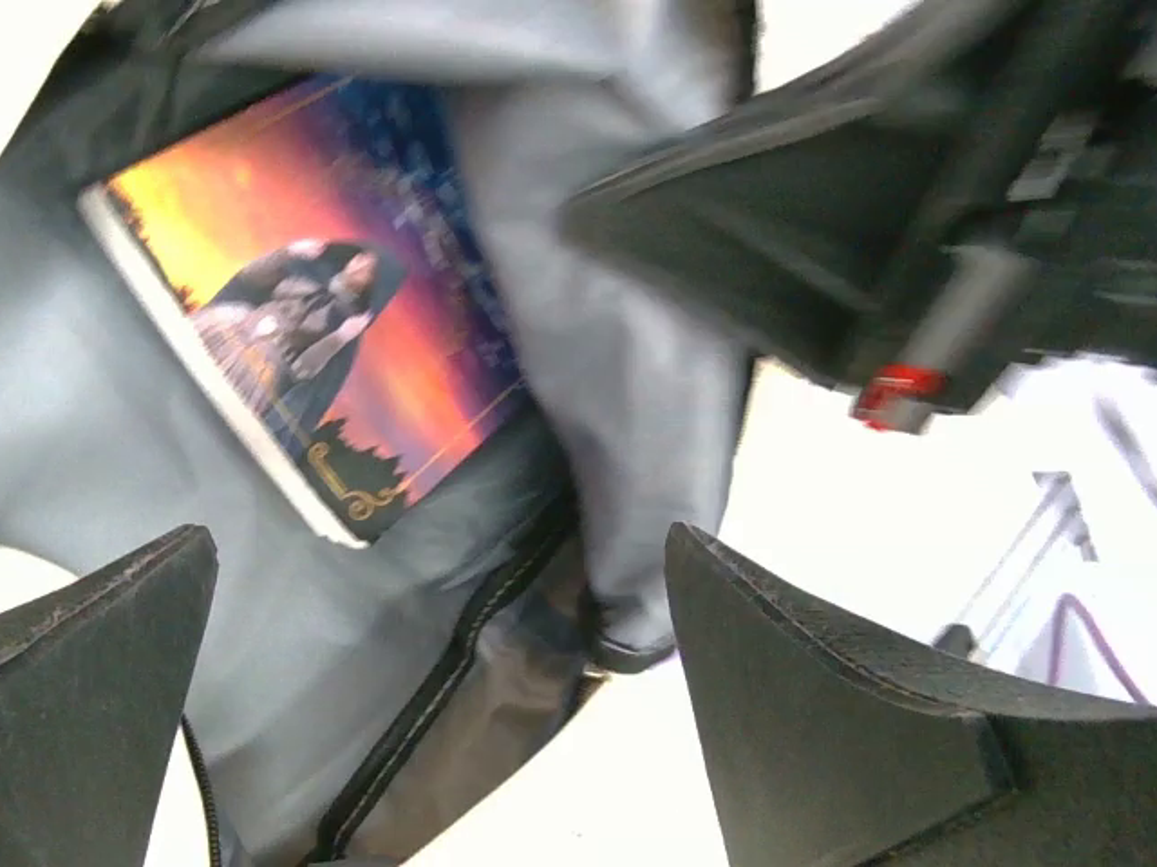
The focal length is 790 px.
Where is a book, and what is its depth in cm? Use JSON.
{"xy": [284, 233], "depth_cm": 27.1}
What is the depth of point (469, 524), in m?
0.325
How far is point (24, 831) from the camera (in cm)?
8.4
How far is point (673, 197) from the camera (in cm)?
18.5
